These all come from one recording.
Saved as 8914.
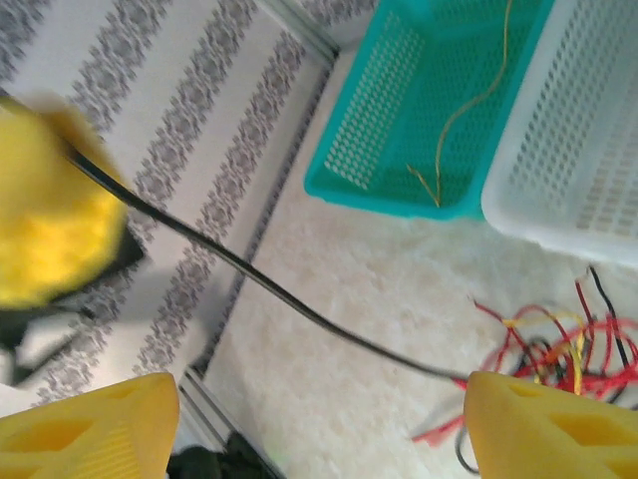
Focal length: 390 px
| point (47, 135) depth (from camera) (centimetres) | 9.2 |
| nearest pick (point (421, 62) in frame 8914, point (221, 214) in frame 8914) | point (421, 62) in frame 8914 |
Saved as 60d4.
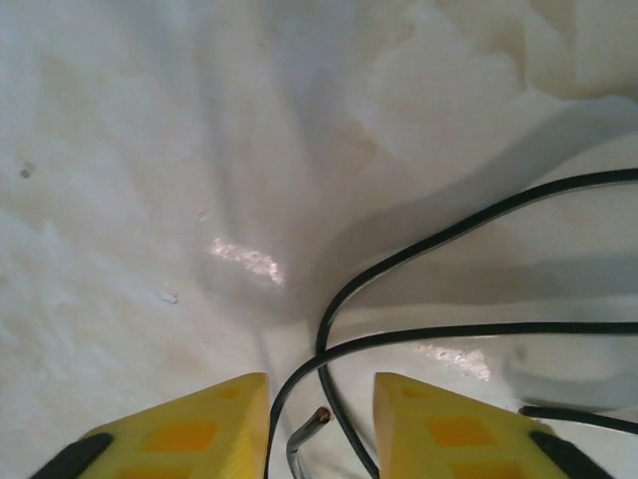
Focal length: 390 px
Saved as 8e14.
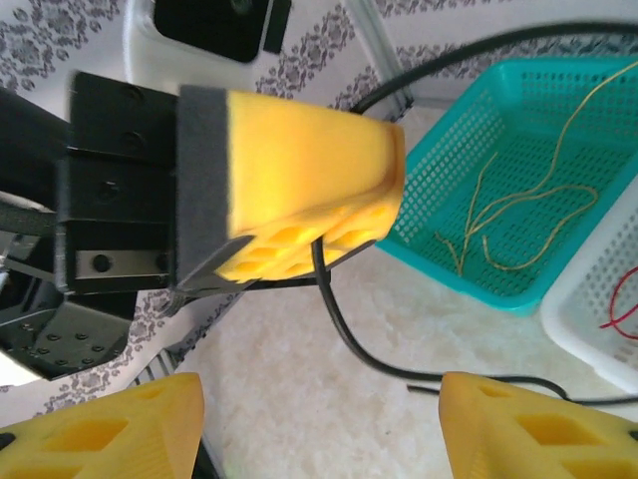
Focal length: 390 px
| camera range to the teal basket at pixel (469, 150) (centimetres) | 59.6 |
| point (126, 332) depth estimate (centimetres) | 23.5 |
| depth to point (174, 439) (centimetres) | 7.6 |
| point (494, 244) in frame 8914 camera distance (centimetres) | 43.2 |
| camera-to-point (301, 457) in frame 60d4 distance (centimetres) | 12.9 |
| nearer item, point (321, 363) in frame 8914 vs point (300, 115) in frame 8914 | point (321, 363) in frame 8914 |
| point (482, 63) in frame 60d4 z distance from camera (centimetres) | 8.3 |
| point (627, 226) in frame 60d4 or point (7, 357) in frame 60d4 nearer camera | point (627, 226) in frame 60d4 |
